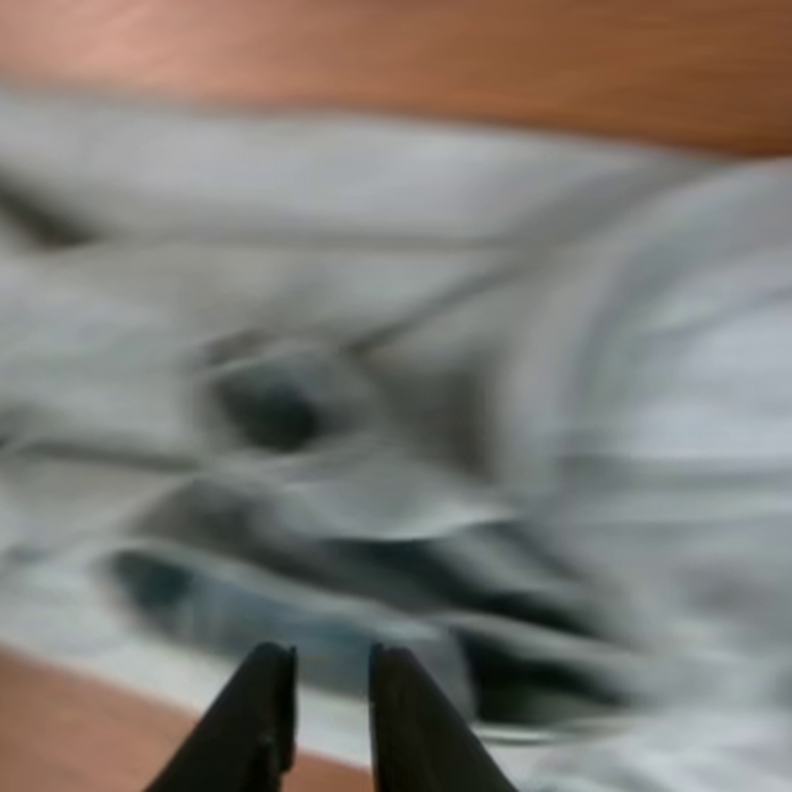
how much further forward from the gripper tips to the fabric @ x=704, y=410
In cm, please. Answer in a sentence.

Counting only the direction the gripper points, the fabric @ x=704, y=410 is ahead of the jaw tips by 7.3 cm.

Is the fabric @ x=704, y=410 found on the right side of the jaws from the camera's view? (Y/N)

Y

